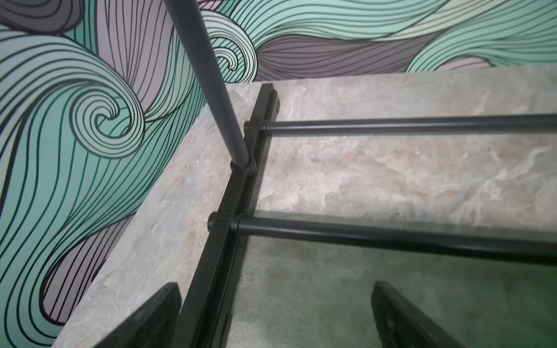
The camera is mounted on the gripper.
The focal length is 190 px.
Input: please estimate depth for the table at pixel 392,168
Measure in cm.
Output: roughly 25.5 cm
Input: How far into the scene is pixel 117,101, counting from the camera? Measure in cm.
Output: roughly 27.2 cm
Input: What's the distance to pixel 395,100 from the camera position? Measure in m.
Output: roughly 0.344 m
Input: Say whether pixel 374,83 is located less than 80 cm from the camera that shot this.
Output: yes
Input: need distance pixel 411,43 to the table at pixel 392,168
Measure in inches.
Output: roughly 11.1 in
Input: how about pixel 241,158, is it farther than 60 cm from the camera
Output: no
